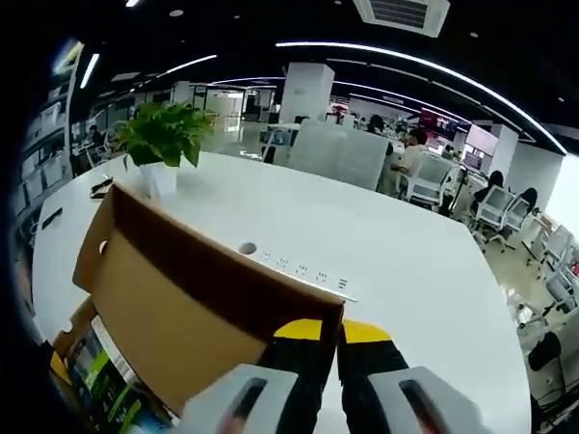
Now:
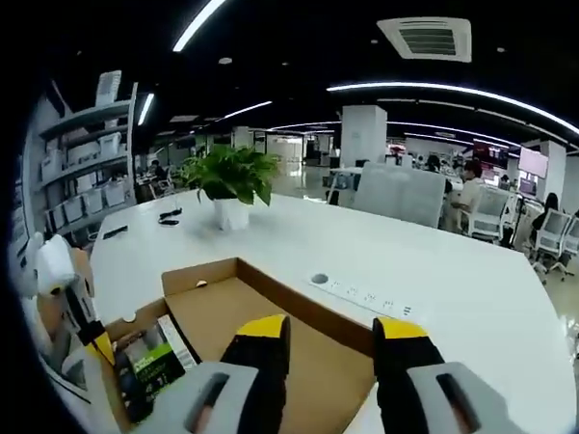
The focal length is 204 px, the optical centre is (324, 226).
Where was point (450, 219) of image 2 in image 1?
[388, 181]
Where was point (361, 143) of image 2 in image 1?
[303, 100]
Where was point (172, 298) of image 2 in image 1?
[98, 295]
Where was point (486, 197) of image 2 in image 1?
[428, 164]
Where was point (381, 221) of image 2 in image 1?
[316, 181]
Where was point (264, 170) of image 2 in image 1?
[194, 128]
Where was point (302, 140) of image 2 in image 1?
[242, 95]
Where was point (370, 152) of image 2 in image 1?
[311, 110]
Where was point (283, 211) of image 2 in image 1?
[214, 171]
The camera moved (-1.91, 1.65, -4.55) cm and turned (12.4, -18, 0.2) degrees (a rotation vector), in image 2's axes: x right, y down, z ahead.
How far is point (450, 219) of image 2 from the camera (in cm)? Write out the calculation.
Same point in image 1: (388, 181)
Lens distortion: too large to triangulate
Depth by eye ≈ 234.8 cm
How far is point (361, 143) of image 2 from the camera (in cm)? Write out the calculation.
Same point in image 1: (303, 100)
Lens distortion: too large to triangulate
Depth by eye ≈ 509.0 cm
